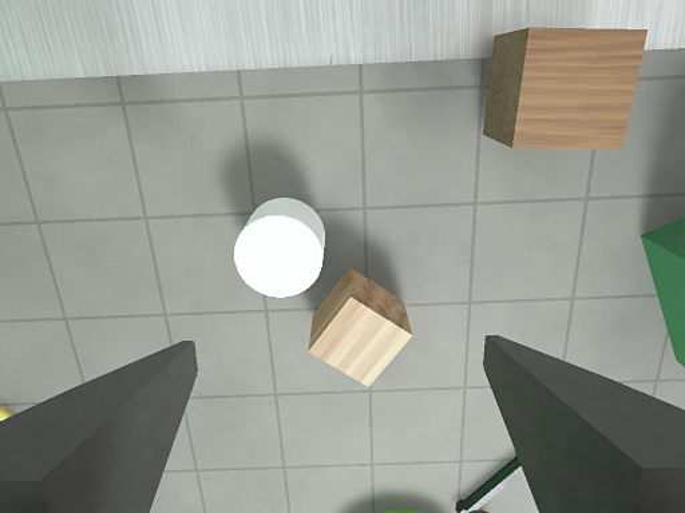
Prompt: Robot, how far are your fingertips from the cylinder at (281,247), in centimetres? Reply in plain English.
Response: 4.7 centimeters away.

Prompt: Is the hex key at (490,486) on the gripper's right or left side? Reply in plain English.
Response: The hex key at (490,486)? right.

Prompt: Does the cube at (562,87) lie on the left-hand or right-hand side of the gripper? Reply in plain English.
Response: That's right.

Prompt: With depth held fixed, what translation aligns the gripper with the spot at (137,135), in centimetres? Reply in plain English.
Response: It needs 7.3 centimeters left and 5.5 centimeters up.

Prompt: How far is the cube at (359,327) displaced sideways from the gripper fingers, in centimetres? Reply in plain English.
Response: 0.7 centimeters right to line up with the cube at (359,327).

